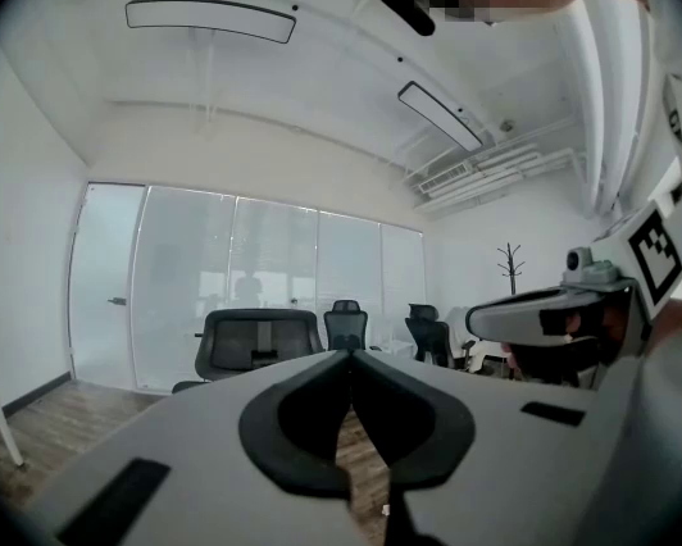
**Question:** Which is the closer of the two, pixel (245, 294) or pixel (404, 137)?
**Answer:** The nearer one is pixel (245, 294).

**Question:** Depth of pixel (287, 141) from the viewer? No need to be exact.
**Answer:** Roughly 2.5 m.

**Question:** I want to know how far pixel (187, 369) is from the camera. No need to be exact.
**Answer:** It's roughly 1.7 m from the lens.

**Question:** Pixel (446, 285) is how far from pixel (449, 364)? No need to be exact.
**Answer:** Approximately 1.9 m.

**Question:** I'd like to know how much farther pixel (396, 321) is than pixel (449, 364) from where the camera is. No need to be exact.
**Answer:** It's 1.4 m deeper.

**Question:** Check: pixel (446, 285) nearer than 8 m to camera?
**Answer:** Yes

